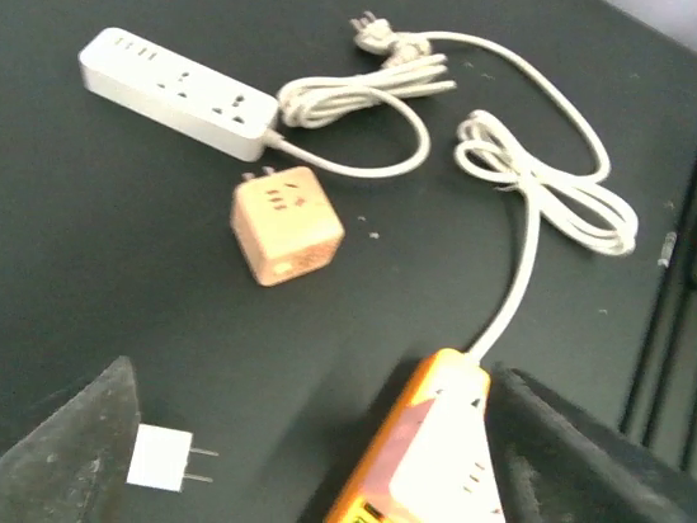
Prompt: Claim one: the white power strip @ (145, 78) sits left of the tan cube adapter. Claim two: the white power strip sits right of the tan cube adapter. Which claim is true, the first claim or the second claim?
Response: the first claim

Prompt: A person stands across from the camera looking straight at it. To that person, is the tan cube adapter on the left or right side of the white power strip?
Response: left

